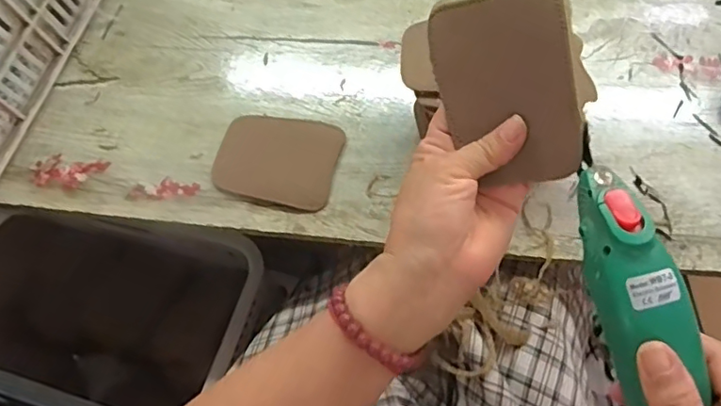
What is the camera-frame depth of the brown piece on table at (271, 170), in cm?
52.2
